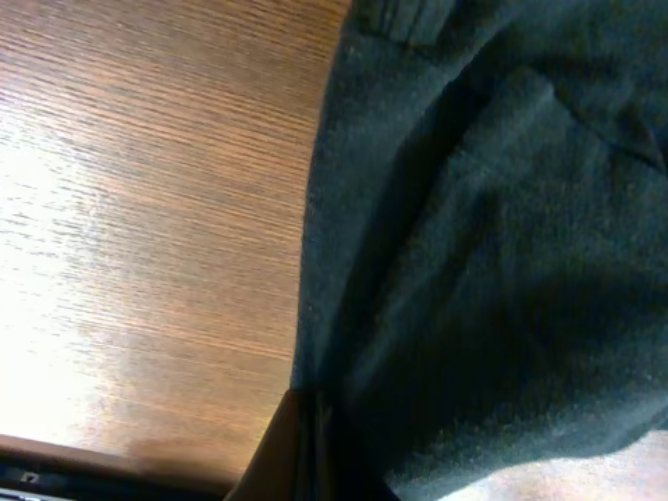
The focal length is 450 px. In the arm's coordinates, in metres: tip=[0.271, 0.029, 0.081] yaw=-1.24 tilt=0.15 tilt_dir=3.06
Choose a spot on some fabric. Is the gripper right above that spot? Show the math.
Fabric: at (530, 324)
Spot straight below the gripper: (329, 224)
Error right in the image ≈ 0.083 m
Error up in the image ≈ -0.044 m
Image right, in the arm's axes = (cos(yaw), sin(yaw)) = (cos(-1.24), sin(-1.24)) = (0.325, -0.946)
Image up, in the arm's axes = (-sin(yaw), cos(yaw)) = (0.946, 0.325)
Move = error right × image right + error up × image up = 0.083 × (0.325, -0.946) + (-0.044) × (0.946, 0.325) = (-0.015, -0.093) m
Goal = tip + move = (0.271, 0.029) + (-0.015, -0.093) = (0.256, -0.064) m
Length of the move = √((-0.015)² + (-0.093)²) = 0.094 m
Lined up (within 0.02 m)? 0.094 ≥ 0.02, so no
